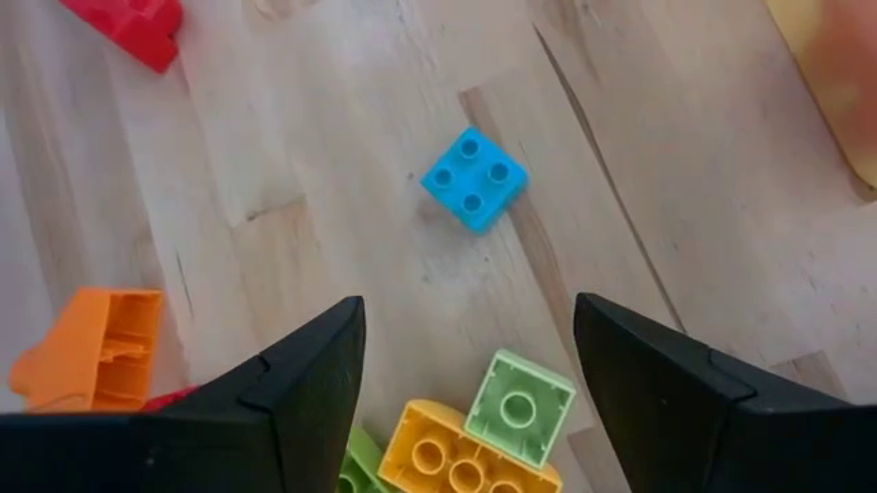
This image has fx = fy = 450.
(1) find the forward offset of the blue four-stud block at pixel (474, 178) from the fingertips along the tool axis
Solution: 8.4 cm
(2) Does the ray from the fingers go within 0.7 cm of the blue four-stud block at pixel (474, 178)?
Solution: no
